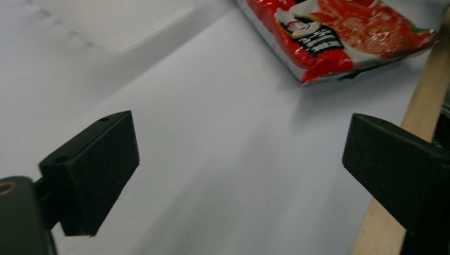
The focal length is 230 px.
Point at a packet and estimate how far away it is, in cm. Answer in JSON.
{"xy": [333, 38], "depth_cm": 17.6}
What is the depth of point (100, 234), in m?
0.126
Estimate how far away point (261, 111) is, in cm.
18.4
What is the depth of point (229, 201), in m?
0.143
